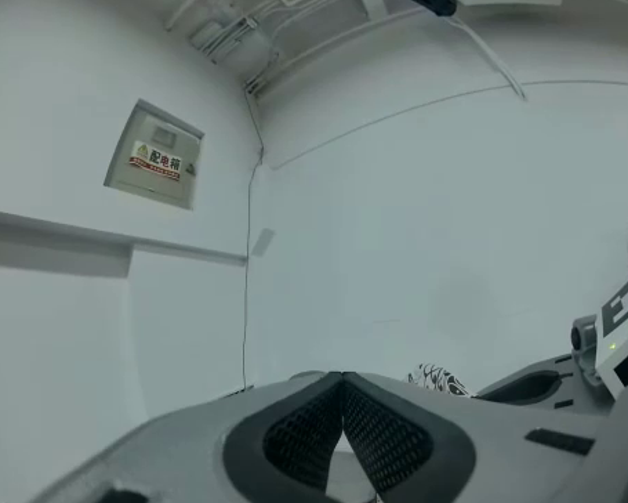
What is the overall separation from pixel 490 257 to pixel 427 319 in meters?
0.394

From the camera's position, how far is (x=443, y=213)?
2.785 ft

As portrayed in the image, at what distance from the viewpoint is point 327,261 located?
114.5cm

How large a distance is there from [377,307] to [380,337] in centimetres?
14.9

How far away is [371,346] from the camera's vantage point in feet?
3.034

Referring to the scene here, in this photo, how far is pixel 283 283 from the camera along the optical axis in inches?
50.88

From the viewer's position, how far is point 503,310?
63.6 cm

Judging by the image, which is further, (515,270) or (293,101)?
(293,101)

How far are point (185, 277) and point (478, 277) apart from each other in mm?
1389

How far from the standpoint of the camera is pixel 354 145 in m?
1.184

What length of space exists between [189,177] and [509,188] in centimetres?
166.2

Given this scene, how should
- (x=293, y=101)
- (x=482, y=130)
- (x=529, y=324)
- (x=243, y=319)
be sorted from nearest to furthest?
(x=529, y=324), (x=482, y=130), (x=243, y=319), (x=293, y=101)

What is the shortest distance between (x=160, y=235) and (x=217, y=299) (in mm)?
454

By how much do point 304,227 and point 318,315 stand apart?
53.3cm

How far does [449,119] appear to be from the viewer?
2.922 feet

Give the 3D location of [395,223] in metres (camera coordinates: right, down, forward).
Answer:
(0.395, -0.144, 0.970)

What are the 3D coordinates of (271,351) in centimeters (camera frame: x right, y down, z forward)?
(-29.1, 64.6, 126.6)

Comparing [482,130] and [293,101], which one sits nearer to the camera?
[482,130]

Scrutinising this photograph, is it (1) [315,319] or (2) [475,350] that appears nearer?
(2) [475,350]

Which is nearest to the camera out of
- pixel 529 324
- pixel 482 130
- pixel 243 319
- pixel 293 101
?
pixel 529 324

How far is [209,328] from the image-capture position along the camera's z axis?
103.9 cm

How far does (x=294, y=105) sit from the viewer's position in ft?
5.004

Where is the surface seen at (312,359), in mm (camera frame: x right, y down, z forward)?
(-18, 613, 1090)
